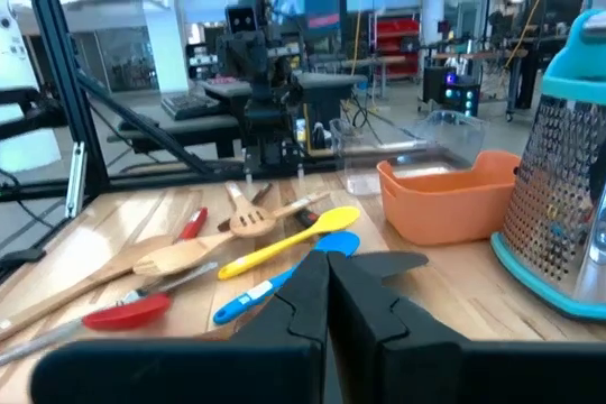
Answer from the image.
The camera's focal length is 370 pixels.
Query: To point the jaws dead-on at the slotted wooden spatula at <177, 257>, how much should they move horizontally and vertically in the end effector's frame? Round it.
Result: Move the gripper 0.15 m left and 0.16 m down.
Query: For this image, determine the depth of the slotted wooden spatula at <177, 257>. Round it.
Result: About 0.44 m from the camera.
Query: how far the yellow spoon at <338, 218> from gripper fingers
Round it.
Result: approx 0.38 m
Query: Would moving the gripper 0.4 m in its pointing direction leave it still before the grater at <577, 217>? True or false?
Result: False
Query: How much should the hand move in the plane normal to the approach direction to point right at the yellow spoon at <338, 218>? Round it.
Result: The alignment correction needed for the yellow spoon at <338, 218> in the gripper frame is 0.05 m right and 0.13 m down.
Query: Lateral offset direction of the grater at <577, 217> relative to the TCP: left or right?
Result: Pretty sure it's right.
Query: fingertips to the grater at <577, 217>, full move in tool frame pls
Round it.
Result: The fingertips will meet the grater at <577, 217> after a gripper-frame move of 0.24 m right, 0.06 m down and 0.19 m forward.
